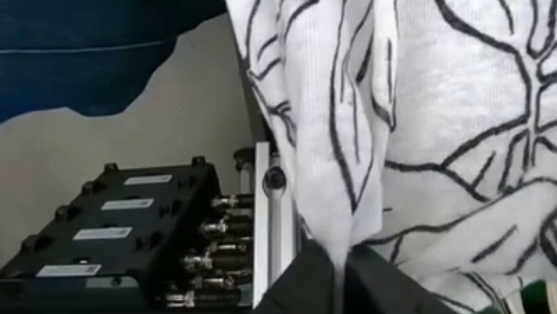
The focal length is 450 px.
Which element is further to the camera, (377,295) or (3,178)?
(3,178)

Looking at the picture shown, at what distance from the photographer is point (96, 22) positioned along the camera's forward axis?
38.8 centimetres

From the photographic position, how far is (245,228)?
0.377 metres

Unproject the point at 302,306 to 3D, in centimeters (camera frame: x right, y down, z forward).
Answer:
(0.4, 2.3, 6.8)

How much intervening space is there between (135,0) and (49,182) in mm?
1052

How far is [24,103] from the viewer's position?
1.315 ft

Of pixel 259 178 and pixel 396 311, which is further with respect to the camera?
pixel 259 178

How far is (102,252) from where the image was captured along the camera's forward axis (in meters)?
0.322

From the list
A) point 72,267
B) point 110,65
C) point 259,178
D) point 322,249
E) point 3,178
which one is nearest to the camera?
point 322,249

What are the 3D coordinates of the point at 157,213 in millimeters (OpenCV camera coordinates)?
(-96, 45, 360)

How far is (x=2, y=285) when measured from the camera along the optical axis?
30.4 cm

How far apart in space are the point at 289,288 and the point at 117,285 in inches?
9.60

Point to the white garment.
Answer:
(503,86)

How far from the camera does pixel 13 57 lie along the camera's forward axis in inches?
14.37

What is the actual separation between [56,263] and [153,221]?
0.239ft

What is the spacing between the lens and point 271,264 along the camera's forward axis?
20.0 cm

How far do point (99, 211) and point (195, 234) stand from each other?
8.3 centimetres

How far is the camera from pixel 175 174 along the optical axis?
41.8 centimetres
